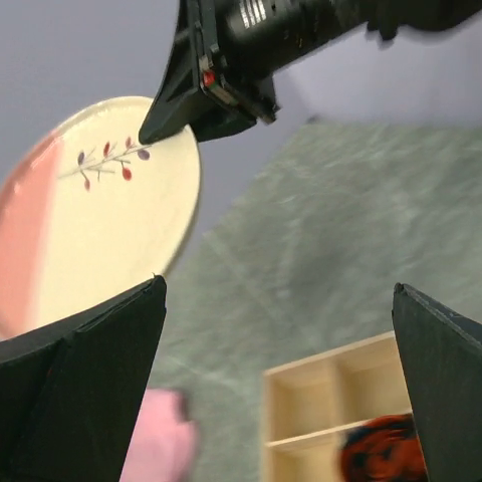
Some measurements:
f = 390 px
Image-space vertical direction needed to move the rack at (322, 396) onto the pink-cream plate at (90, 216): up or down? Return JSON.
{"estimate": "up"}
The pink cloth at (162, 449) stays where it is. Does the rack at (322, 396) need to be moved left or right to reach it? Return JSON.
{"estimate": "left"}
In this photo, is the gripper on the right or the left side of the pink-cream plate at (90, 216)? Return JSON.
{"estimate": "right"}
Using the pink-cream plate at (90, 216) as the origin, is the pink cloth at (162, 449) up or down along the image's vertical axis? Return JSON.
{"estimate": "down"}
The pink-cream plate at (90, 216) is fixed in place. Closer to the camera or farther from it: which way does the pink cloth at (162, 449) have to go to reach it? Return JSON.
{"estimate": "closer"}
